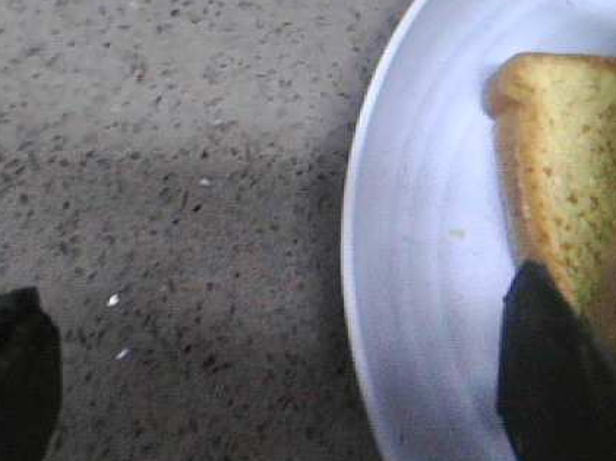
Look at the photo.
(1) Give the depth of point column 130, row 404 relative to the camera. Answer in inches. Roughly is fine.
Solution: 7 inches
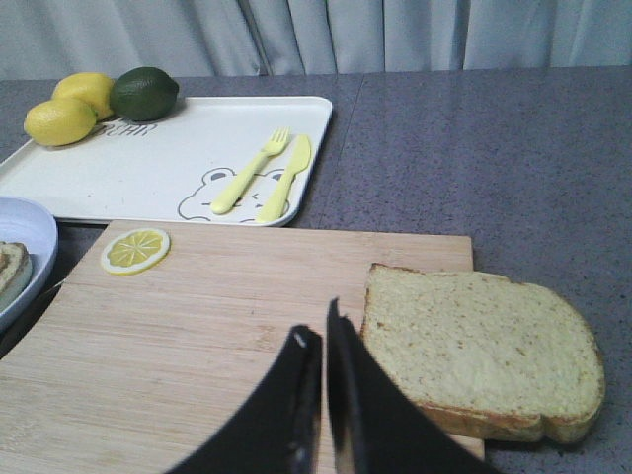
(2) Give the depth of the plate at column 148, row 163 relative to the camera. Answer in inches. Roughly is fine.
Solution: 22 inches
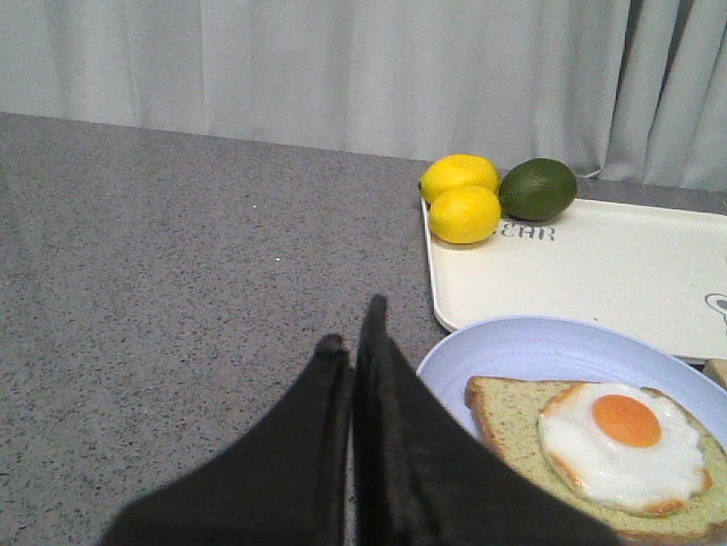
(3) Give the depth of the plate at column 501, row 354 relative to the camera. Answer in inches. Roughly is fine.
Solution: 16 inches
